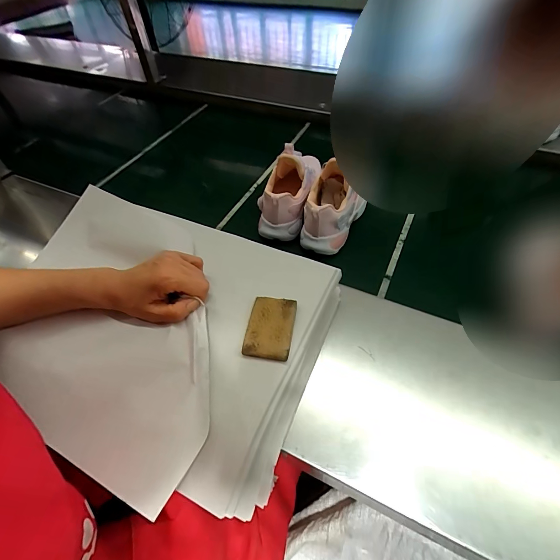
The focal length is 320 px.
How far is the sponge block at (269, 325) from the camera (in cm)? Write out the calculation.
Edge pixels: (274, 298), (264, 359)
True size ≈ 6.9 cm
Apparent size = √((274 - 264)² + (359 - 298)²) = 62 px
Depth = focal length × true size / apparent size = 320 × 6.9 / 62 = 35.6 cm
